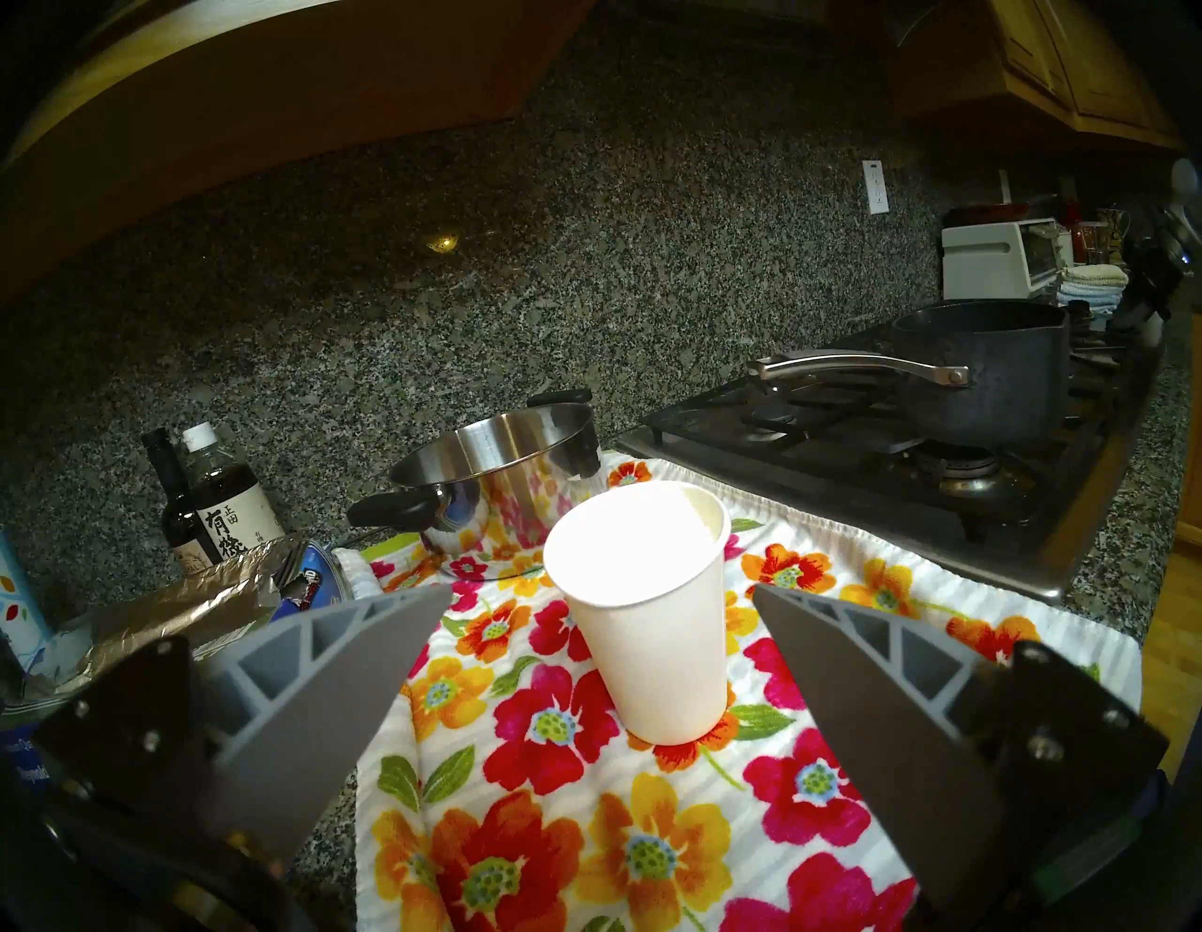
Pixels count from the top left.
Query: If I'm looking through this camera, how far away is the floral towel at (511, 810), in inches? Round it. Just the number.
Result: 8
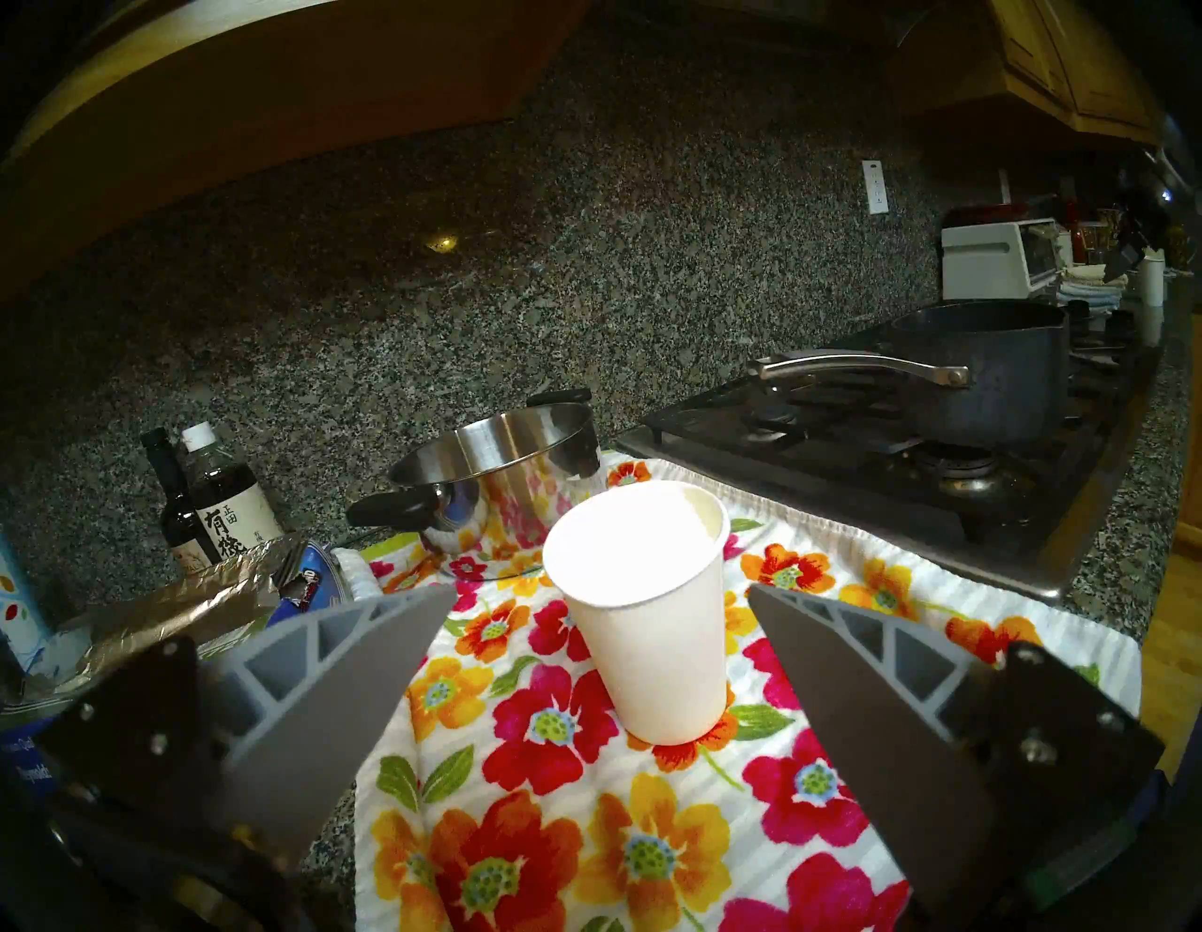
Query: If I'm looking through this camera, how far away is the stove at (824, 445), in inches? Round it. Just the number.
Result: 17
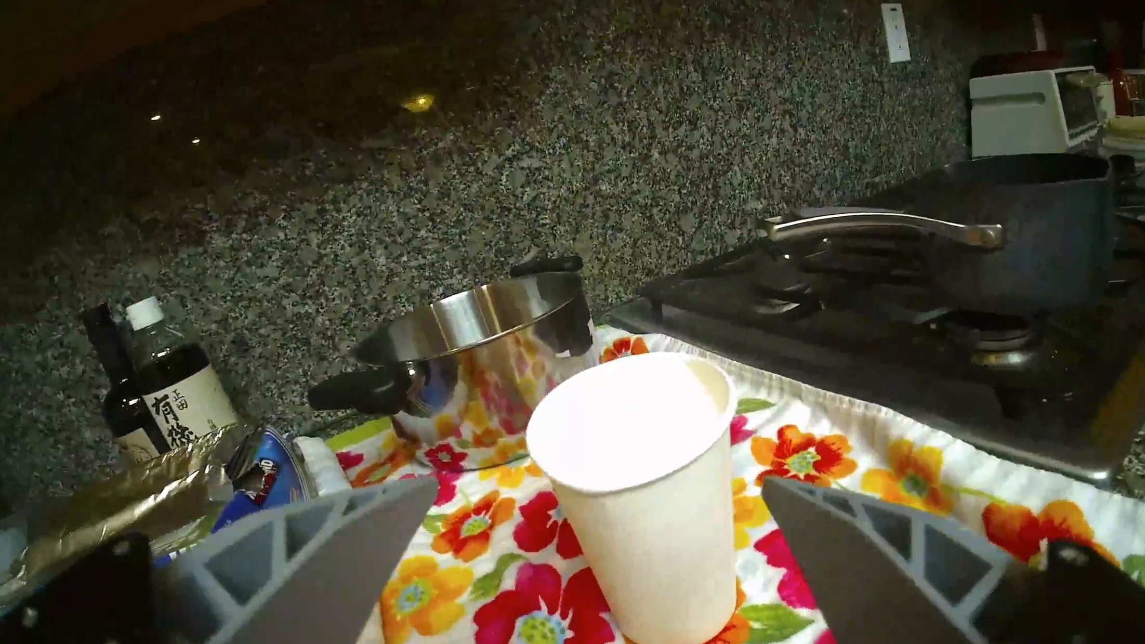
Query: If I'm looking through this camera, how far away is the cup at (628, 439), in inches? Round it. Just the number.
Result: 9
